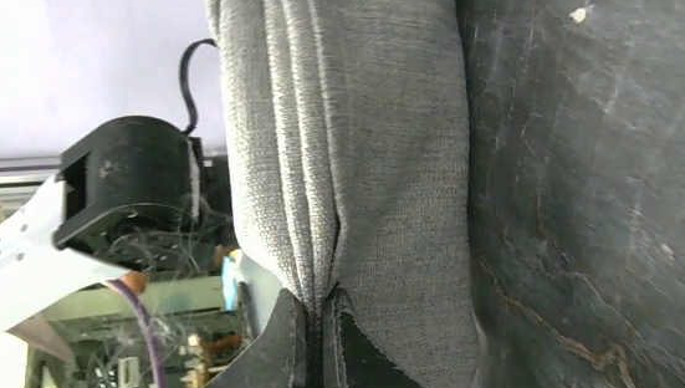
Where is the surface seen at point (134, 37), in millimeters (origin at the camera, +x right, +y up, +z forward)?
(-224, 168, 587)

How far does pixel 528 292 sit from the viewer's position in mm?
154

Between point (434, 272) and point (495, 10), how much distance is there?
7.9 centimetres

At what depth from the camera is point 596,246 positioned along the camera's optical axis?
0.129 metres

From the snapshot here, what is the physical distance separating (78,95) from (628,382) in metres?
0.631

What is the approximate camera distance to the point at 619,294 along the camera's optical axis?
122 mm

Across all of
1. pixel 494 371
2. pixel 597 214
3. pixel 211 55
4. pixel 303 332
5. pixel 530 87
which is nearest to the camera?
pixel 303 332

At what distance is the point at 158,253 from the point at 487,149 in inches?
8.27

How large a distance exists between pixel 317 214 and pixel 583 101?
6.9 cm

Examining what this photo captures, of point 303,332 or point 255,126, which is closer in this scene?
point 303,332

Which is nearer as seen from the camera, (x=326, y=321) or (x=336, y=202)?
(x=326, y=321)

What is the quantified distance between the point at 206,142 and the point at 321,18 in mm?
578

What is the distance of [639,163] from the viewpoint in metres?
0.116

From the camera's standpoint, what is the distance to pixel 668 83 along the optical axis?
109 millimetres

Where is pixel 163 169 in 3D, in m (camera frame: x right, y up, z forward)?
(-0.101, 0.013, 0.303)

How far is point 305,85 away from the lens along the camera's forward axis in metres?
0.141

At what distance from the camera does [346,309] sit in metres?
0.121

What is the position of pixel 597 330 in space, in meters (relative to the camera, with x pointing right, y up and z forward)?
(0.062, -0.033, 0.129)

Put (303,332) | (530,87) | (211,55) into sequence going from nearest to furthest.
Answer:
(303,332) < (530,87) < (211,55)

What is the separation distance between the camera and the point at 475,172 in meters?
0.178

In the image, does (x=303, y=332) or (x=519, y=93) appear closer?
(x=303, y=332)

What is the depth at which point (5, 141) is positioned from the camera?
62.0cm

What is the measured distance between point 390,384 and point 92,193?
26.5 cm
